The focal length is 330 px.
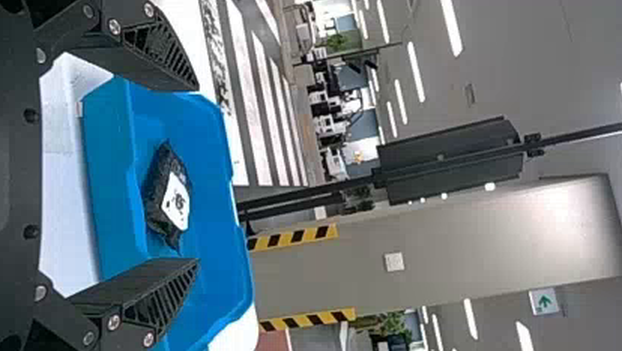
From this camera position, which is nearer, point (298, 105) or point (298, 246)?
point (298, 246)

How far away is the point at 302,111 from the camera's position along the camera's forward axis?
300.21 inches

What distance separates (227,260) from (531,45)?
3410 mm

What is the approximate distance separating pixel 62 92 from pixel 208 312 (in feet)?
1.046

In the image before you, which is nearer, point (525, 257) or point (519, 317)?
point (525, 257)

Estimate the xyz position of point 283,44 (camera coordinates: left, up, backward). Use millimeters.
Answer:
(575, 2730, -6729)

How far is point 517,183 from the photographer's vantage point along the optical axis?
133.66 inches

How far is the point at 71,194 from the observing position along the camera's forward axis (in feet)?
1.058

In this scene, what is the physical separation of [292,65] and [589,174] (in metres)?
5.829

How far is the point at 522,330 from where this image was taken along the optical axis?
3.820 meters

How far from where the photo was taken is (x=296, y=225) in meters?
2.794

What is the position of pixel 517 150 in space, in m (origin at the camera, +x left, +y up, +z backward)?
(-1.026, 0.124, -1.597)

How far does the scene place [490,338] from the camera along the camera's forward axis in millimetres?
4825

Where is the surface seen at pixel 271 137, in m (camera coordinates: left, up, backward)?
(0.528, 0.511, -4.350)

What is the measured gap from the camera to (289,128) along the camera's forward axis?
591.1 cm

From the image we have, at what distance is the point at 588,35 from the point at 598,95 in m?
0.427

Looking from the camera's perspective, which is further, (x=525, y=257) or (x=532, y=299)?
(x=532, y=299)

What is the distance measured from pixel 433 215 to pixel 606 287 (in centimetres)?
143.4

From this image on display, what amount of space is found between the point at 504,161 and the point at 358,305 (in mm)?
1445

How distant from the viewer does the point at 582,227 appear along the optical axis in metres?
2.219

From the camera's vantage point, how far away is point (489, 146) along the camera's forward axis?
166.2 centimetres

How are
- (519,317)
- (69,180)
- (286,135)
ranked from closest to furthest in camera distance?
(69,180), (519,317), (286,135)

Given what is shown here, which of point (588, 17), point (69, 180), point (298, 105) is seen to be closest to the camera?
point (69, 180)
